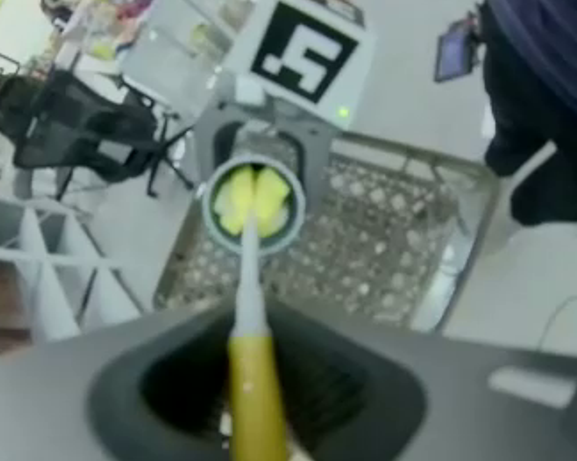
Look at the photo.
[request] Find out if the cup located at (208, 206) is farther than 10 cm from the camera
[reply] Yes.
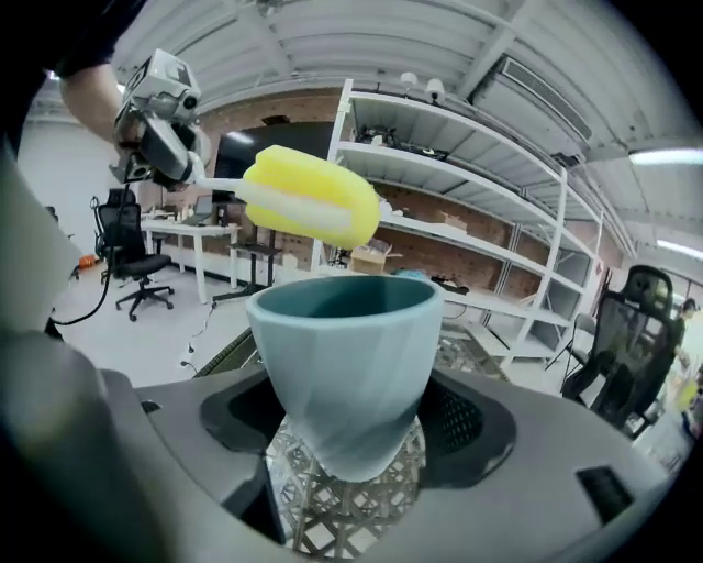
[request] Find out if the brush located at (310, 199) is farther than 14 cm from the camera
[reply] No.
